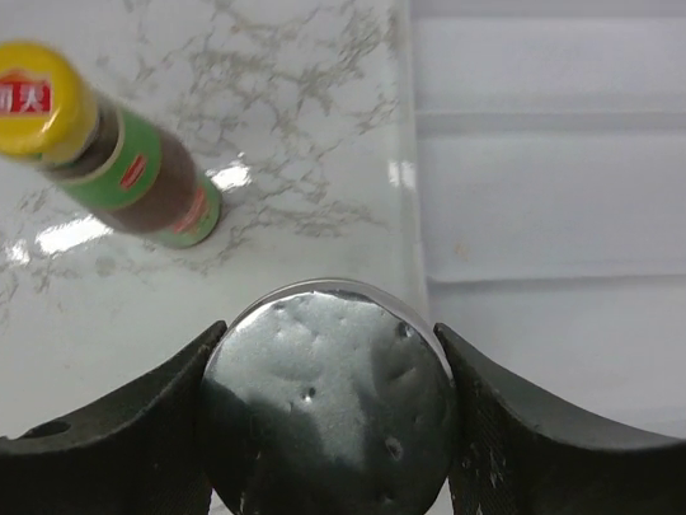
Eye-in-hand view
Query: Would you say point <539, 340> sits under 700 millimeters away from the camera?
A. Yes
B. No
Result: A
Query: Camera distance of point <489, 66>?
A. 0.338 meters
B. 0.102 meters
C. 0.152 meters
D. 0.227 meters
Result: A
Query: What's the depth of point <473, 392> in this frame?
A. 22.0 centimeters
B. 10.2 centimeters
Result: B
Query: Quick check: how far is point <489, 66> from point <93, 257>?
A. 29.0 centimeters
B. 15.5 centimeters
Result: A
